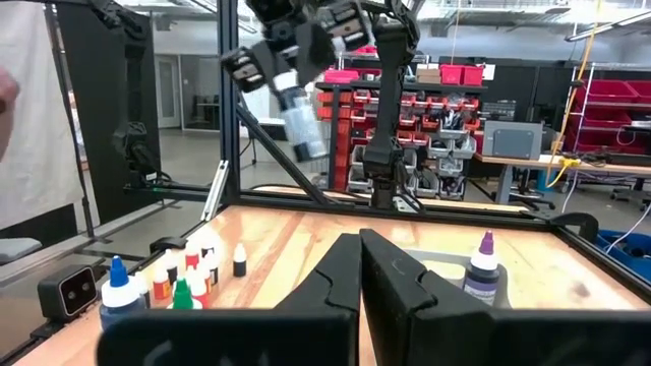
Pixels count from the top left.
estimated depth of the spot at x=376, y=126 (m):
0.72
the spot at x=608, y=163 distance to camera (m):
2.10
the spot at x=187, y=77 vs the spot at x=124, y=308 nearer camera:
spot at x=124, y=308
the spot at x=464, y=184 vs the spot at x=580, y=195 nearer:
spot at x=464, y=184
